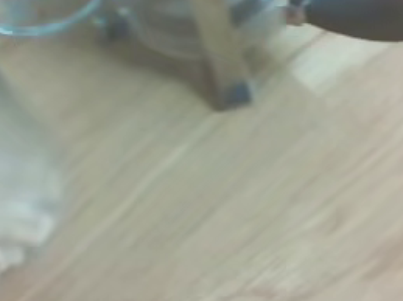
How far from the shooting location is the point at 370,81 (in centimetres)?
30.7

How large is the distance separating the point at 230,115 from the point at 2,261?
8.9 centimetres

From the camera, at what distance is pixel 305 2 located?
28.1 centimetres

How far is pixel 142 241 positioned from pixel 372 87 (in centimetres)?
9.0

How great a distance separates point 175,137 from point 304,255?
0.06 metres

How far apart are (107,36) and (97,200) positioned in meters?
0.06

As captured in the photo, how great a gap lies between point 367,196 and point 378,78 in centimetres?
4.1

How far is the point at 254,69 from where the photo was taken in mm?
316

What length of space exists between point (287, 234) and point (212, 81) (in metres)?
0.06

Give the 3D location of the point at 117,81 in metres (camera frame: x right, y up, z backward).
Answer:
(-0.029, 0.024, -0.324)

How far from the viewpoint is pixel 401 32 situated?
10.03 inches

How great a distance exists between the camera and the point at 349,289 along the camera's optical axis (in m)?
0.28

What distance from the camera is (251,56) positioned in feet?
1.04

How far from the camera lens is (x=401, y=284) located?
280 millimetres

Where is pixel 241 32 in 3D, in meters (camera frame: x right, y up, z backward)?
(0.012, 0.036, -0.285)

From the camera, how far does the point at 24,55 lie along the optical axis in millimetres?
335

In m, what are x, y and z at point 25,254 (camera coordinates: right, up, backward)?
(-0.056, -0.033, -0.296)

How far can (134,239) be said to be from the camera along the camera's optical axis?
0.30 meters
